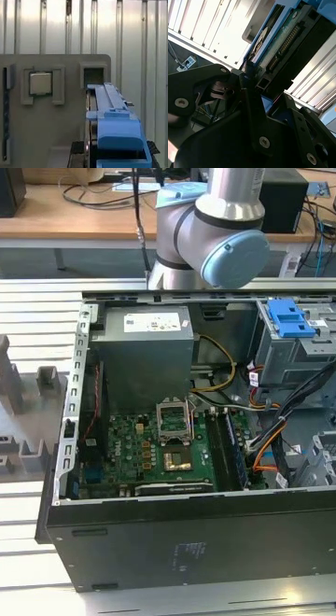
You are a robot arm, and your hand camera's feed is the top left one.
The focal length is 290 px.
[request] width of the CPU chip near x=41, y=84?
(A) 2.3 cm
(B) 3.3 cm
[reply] B
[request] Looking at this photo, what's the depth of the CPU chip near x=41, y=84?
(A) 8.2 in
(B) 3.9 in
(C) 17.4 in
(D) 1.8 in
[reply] C
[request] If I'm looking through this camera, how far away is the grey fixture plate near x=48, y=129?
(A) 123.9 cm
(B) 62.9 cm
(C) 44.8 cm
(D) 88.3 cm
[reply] C
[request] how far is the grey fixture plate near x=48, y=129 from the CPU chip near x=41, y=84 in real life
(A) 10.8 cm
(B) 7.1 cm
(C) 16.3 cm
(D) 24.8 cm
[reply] B
